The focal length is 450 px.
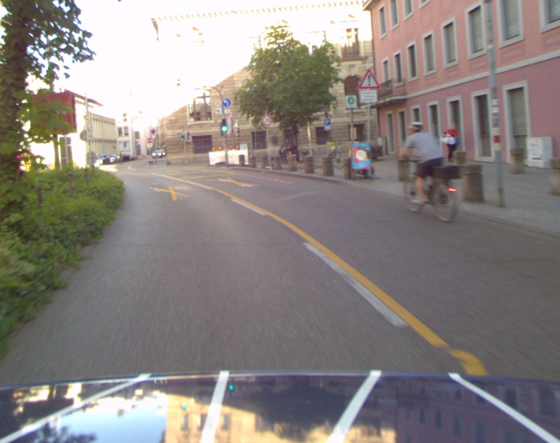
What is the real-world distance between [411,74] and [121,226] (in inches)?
862

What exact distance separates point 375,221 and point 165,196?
7780 mm

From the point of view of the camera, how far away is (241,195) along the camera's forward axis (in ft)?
47.0

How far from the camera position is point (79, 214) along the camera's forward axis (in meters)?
8.11

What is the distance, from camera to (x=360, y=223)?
30.2ft

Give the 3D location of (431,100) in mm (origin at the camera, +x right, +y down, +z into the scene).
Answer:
(7769, -6481, 24046)

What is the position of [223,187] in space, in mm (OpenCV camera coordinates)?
(-2267, -1334, 16938)

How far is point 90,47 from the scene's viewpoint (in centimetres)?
653

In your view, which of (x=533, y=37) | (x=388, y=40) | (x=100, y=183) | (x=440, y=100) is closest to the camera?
(x=100, y=183)

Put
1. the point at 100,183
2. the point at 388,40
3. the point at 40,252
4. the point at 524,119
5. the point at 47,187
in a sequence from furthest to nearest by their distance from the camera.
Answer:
the point at 388,40 > the point at 524,119 > the point at 100,183 > the point at 47,187 > the point at 40,252

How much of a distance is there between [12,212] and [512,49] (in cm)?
1727

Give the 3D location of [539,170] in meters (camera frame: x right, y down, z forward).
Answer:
(8.29, -1.80, 15.73)

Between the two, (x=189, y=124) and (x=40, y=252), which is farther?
(x=189, y=124)

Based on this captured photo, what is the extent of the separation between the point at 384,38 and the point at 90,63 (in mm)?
27593

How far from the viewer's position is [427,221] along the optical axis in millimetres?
8940

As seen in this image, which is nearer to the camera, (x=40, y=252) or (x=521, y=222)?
(x=40, y=252)

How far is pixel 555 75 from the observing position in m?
14.7

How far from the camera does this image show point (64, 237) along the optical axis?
6.47 meters

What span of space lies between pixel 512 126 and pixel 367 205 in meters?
9.37

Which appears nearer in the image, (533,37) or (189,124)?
(533,37)

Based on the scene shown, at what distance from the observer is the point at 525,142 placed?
1729 centimetres

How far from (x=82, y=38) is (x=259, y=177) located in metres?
14.6

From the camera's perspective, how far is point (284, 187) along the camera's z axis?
15988 millimetres
